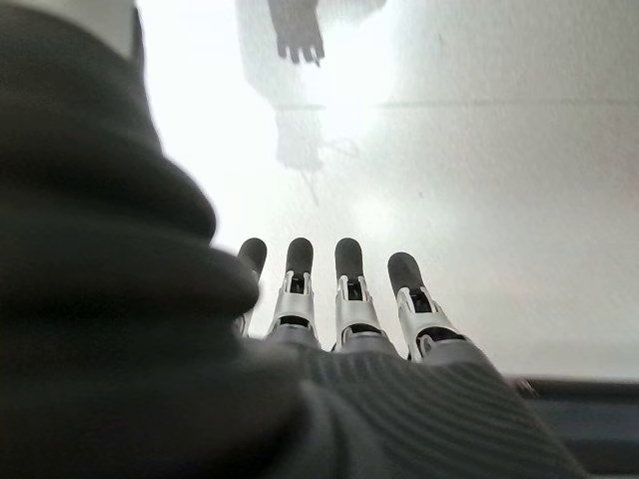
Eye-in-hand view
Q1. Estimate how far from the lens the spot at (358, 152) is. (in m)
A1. 0.586 metres

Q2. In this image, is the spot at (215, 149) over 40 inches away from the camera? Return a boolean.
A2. False

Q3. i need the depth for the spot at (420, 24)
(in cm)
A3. 48.2 centimetres

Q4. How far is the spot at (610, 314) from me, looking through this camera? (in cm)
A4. 68.5 centimetres

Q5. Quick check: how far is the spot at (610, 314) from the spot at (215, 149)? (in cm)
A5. 98.5 centimetres

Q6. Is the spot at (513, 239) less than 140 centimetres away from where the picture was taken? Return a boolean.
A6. True

